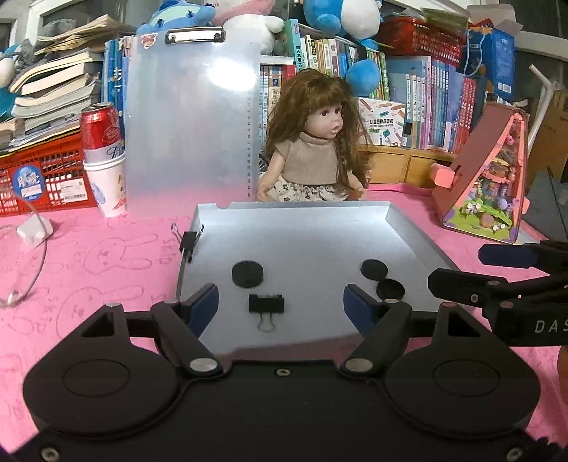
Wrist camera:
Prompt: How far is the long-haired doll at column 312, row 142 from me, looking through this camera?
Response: ~0.407 m

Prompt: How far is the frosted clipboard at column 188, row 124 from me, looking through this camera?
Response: ~0.382 m

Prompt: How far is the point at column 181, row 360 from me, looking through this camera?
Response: ~0.060 m

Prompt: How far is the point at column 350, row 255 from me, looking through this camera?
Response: ~0.332 m

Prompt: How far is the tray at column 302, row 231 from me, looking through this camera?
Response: ~0.369 m

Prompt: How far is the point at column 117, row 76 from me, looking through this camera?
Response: ~0.330 m

